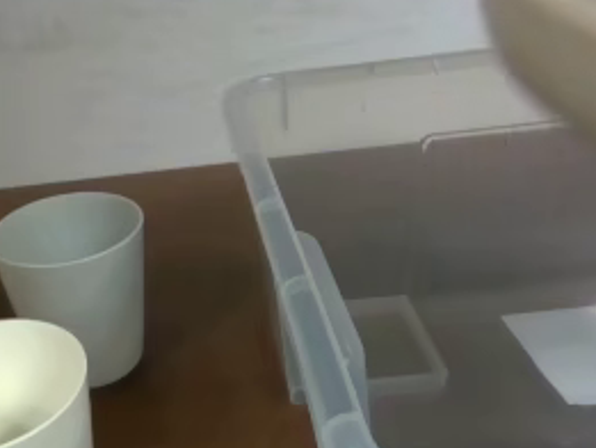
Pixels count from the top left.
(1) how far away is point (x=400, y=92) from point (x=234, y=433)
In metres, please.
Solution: 0.175 metres
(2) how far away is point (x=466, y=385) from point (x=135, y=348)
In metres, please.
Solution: 0.163 metres
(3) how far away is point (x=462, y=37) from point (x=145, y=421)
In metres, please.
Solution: 0.410 metres
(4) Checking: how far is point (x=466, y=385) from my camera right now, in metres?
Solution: 0.370 metres
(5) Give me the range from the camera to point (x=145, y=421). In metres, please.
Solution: 0.348 metres
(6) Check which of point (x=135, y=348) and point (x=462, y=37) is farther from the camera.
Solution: point (x=462, y=37)
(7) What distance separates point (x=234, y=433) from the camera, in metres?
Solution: 0.343 metres
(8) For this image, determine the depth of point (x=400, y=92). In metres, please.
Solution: 0.360 metres
